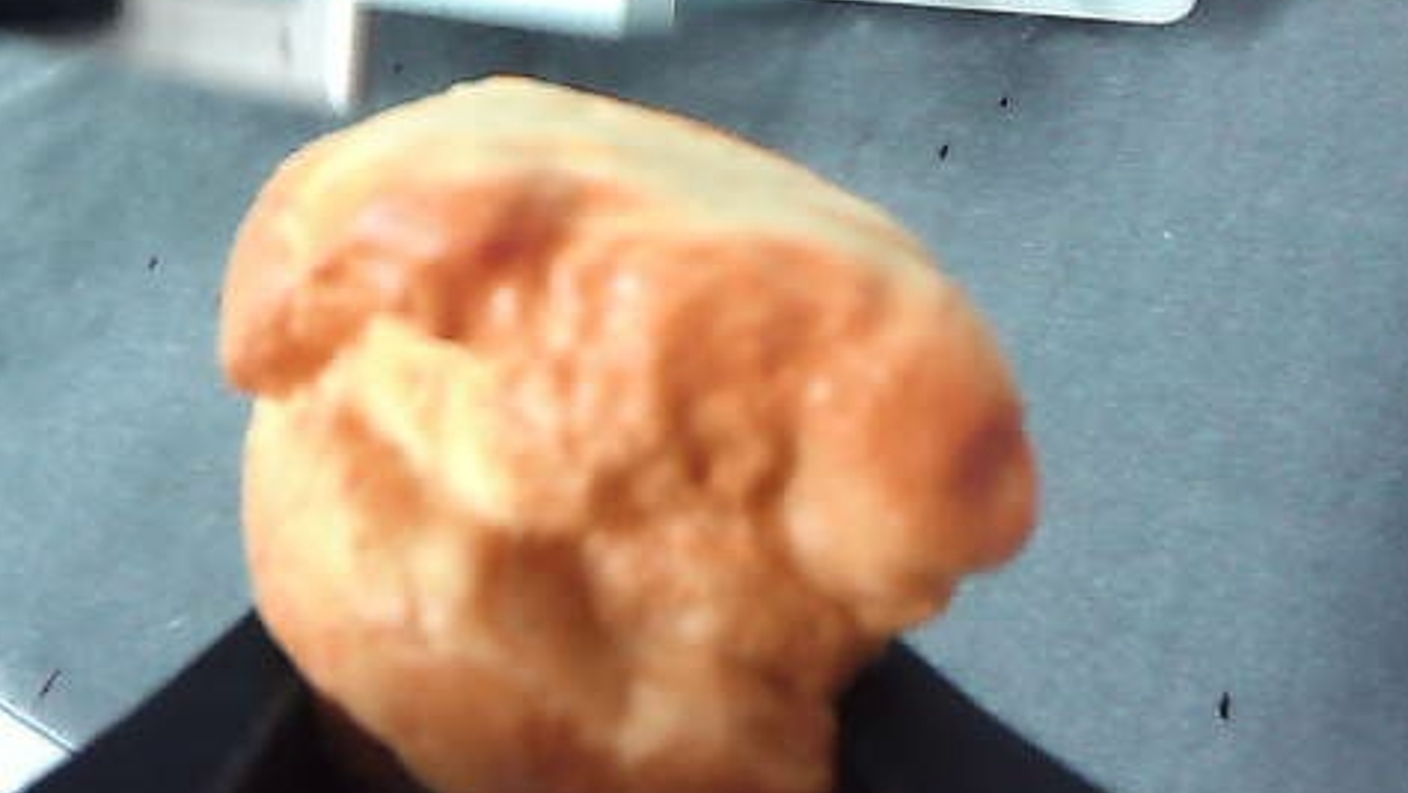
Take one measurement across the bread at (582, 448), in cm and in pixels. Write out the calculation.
True size ~ 4.8 cm
Edge pixels: (251, 210), (868, 654)
Apparent size = sqrt((868 - 251)**2 + (654 - 210)**2) = 760 px
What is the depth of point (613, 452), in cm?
7.6
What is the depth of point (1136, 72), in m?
0.376
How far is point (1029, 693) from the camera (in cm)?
31.3
